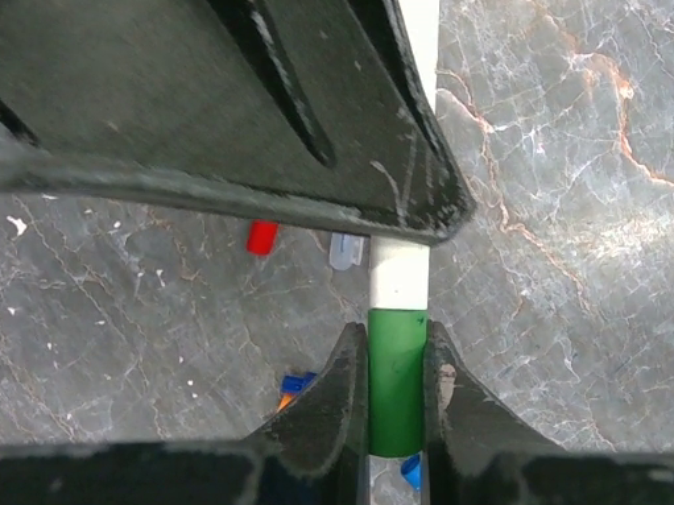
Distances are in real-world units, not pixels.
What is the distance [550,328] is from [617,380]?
45mm

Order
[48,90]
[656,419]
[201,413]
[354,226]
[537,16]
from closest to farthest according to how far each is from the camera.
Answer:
[48,90] → [354,226] → [537,16] → [656,419] → [201,413]

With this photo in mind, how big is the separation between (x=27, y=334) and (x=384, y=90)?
28.5cm

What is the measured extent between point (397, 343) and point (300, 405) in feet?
0.10

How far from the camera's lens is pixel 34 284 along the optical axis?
0.31m

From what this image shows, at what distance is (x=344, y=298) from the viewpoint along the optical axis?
0.29m

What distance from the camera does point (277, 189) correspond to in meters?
0.10

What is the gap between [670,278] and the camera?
261 mm

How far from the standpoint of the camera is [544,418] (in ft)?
0.93

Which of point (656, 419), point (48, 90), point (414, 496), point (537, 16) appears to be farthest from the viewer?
point (656, 419)

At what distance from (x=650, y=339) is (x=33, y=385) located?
12.81 inches

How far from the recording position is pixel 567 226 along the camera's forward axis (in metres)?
0.27

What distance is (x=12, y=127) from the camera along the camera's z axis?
7.3 centimetres

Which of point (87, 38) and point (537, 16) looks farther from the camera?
point (537, 16)

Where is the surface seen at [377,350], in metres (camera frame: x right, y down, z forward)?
(0.009, 0.020, 0.116)

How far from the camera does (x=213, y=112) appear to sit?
0.292ft

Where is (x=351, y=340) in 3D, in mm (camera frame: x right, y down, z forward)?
(3, 19, 123)

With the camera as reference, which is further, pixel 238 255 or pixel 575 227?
pixel 238 255

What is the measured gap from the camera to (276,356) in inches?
11.83

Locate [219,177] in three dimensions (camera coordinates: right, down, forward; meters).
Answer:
(-0.018, -0.011, 0.090)

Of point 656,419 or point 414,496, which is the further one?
point 656,419
